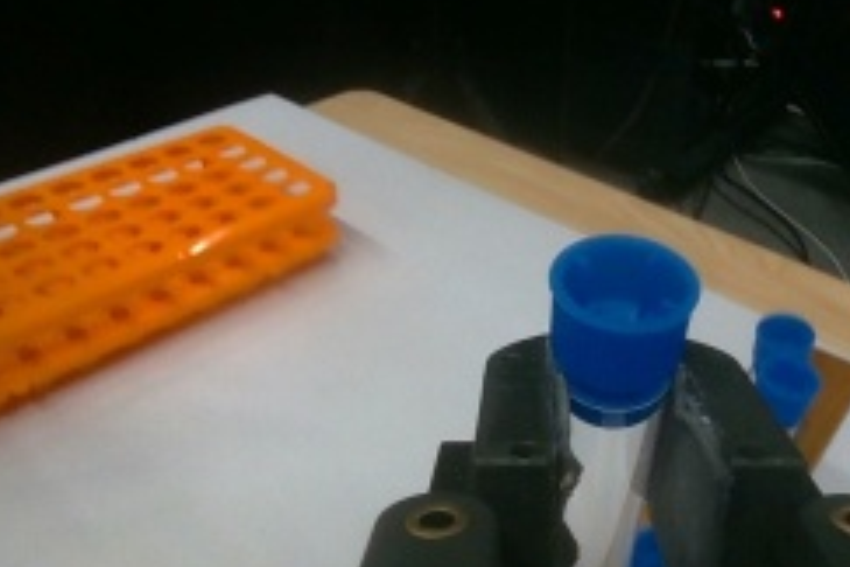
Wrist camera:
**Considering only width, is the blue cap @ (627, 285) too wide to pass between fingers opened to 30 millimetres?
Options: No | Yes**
No

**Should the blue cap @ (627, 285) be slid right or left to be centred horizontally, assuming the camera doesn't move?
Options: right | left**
left

